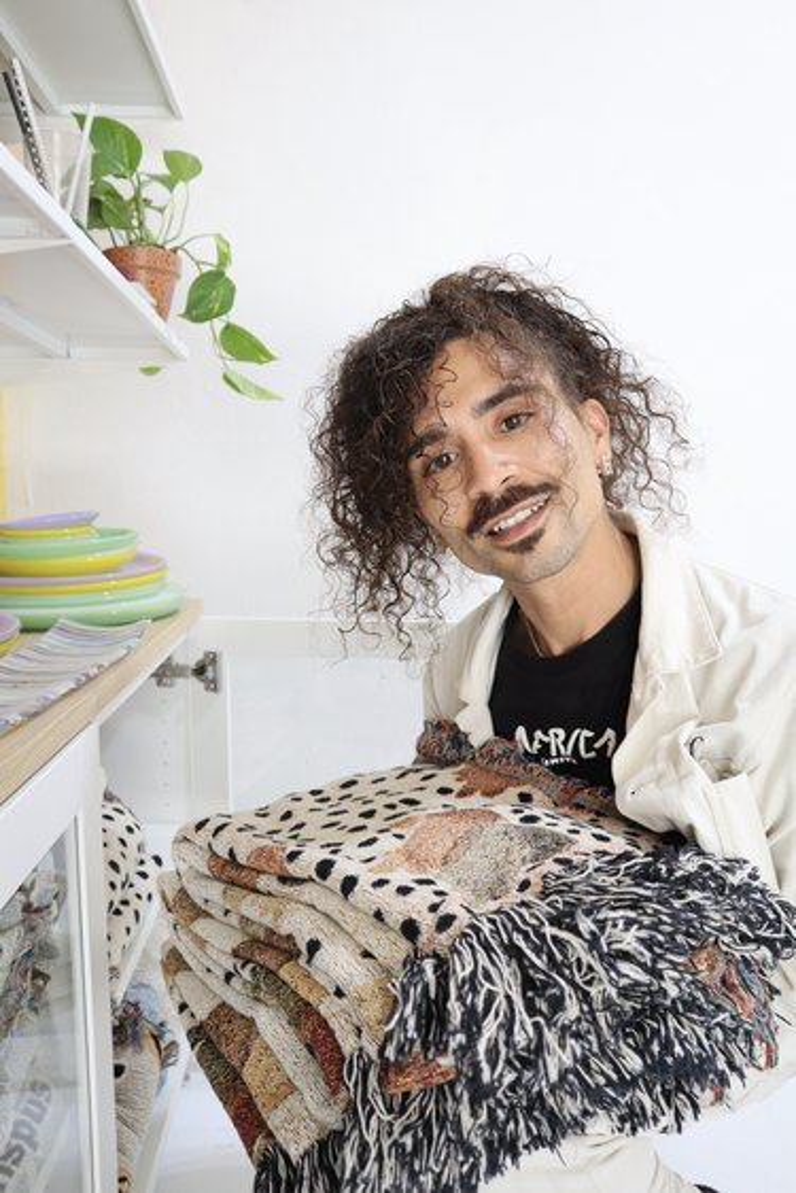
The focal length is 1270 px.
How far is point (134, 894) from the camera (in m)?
1.518
